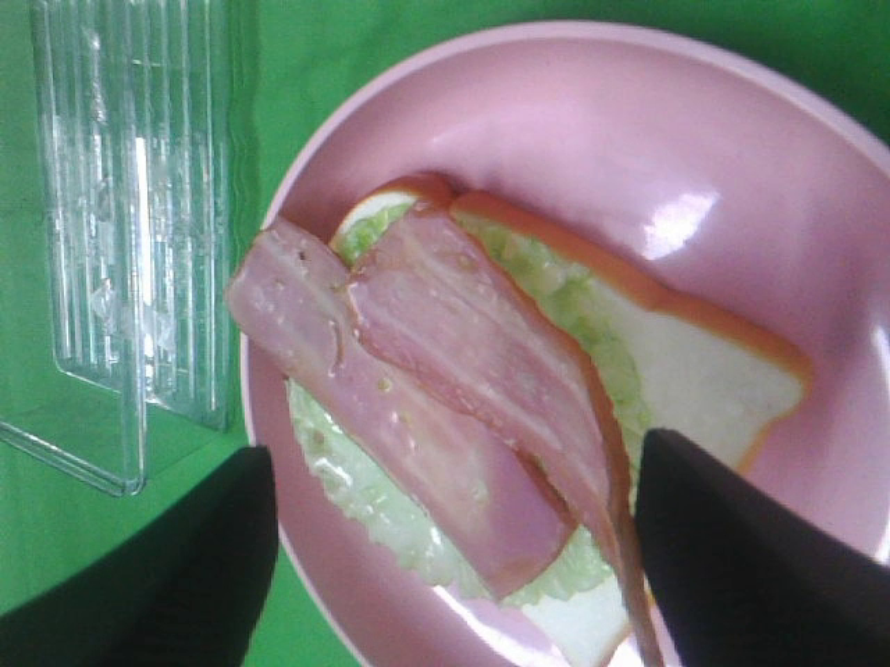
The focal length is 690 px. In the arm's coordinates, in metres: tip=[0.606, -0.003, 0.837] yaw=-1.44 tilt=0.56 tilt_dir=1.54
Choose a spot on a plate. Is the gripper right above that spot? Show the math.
Plate: at (677, 153)
Going straight down, the gripper lands at: (607, 346)
Offset right in the image ≈ 0.014 m
Offset up in the image ≈ 0.053 m
Image right, in the arm's axes = (cos(yaw), sin(yaw)) = (cos(-1.44), sin(-1.44)) = (0.130, -0.991)
Image up, in the arm's axes = (-sin(yaw), cos(yaw)) = (0.991, 0.130)
Move = offset right * image right + offset up * image up = 0.014 * (0.130, -0.991) + 0.053 * (0.991, 0.130) = (0.054, -0.007) m
Target = tip + move = (0.606, -0.003) + (0.054, -0.007) = (0.660, -0.010) m
Distance to move = sqrt(0.054^2 + (-0.007)^2) = 0.054 m
Lined up (within 0.02 m)? 0.054 >= 0.02, so no
